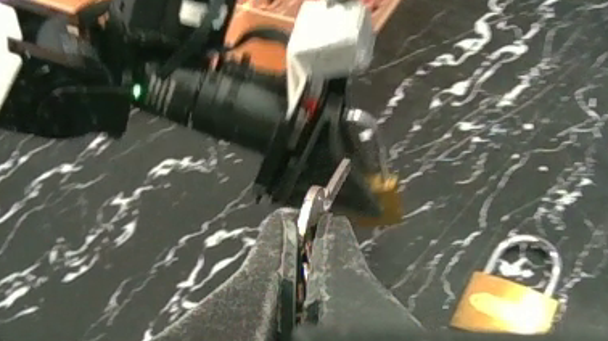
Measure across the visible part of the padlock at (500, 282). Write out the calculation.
True size ~ 6.8 cm
Edges: (469, 281), (556, 286)
Apparent size = sqrt((556 - 469)**2 + (286 - 281)**2) = 87 px
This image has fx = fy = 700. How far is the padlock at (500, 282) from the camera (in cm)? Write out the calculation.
Distance = focal length * true size / apparent size = 700 * 6.8 / 87 = 54.7 cm
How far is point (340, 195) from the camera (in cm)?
52.1
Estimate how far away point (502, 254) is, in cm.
56.4
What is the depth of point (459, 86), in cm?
68.4
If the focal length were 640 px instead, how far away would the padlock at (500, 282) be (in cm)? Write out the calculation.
Distance = focal length * true size / apparent size = 640 * 6.8 / 87 = 50.0 cm
